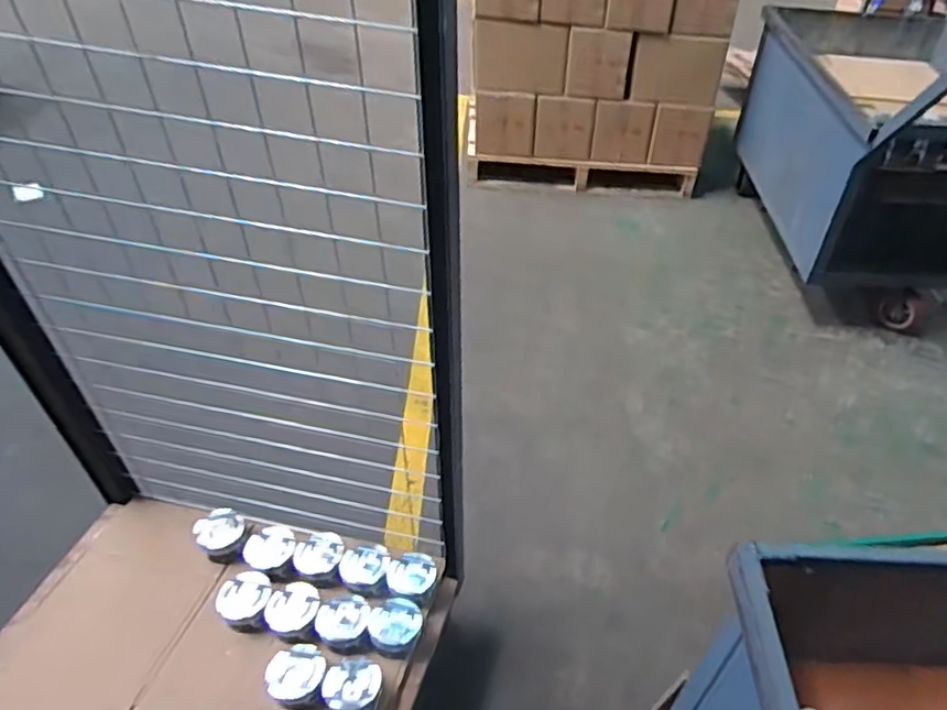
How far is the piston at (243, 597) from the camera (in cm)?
107.9
